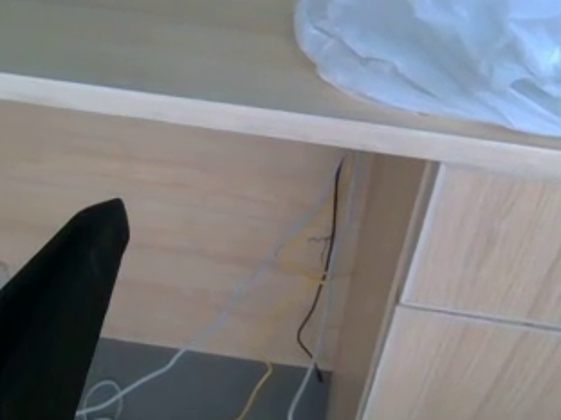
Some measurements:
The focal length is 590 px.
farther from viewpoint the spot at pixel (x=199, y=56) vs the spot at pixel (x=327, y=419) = The spot at pixel (x=327, y=419)
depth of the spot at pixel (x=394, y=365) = 47.4 centimeters
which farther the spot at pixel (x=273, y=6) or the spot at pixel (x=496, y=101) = The spot at pixel (x=273, y=6)
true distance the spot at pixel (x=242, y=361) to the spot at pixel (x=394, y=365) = 85.4 centimeters
